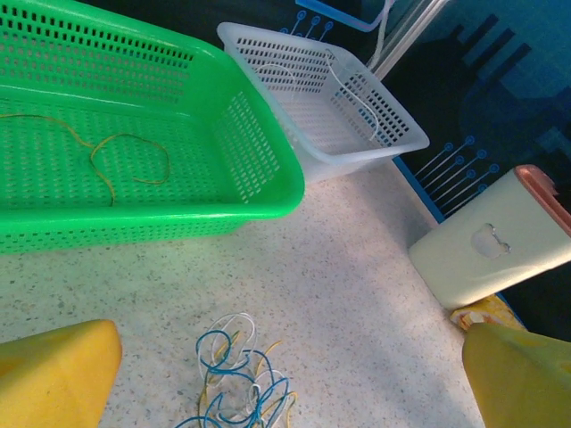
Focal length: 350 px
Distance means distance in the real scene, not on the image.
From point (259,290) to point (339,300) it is 11.1 centimetres.
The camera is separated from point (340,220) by 52.9 centimetres.
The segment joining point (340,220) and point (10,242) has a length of 40.0 centimetres.
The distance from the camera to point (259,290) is 37.8 centimetres.
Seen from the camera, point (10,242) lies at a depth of 24.1 centimetres.
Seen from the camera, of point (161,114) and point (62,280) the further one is point (161,114).
